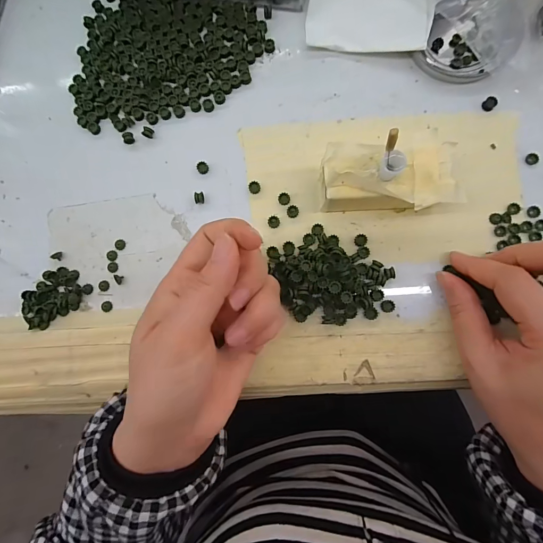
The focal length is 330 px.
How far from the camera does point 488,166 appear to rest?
24.1 cm

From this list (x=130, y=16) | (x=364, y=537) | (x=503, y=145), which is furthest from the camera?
(x=130, y=16)

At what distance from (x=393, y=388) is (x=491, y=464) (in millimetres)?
83

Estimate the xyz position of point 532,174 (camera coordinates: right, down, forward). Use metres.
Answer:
(0.186, -0.069, 0.238)

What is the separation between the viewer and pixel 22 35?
0.275m

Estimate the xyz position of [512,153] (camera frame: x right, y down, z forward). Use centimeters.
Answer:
(17.4, -8.6, 24.1)

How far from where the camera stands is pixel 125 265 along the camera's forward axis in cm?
25.4

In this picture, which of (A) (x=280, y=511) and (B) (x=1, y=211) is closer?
(A) (x=280, y=511)

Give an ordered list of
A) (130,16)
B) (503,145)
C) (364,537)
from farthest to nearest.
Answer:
(130,16)
(503,145)
(364,537)

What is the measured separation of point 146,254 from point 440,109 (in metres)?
0.247

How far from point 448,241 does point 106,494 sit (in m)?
0.266

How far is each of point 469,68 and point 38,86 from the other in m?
0.344

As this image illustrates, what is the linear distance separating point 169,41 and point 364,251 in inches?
8.99

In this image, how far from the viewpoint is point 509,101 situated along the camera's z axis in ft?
0.789

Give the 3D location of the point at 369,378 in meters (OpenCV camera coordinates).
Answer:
(0.068, 0.074, 0.231)

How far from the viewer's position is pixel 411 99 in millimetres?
249

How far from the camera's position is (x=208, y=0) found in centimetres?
26.4

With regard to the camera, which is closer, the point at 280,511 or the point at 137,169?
the point at 280,511

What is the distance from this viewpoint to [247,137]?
25.6 cm

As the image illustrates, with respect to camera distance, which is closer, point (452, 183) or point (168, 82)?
point (452, 183)

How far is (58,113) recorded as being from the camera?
0.270m

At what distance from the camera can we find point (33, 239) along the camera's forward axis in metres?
0.260

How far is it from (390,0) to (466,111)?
0.326 ft
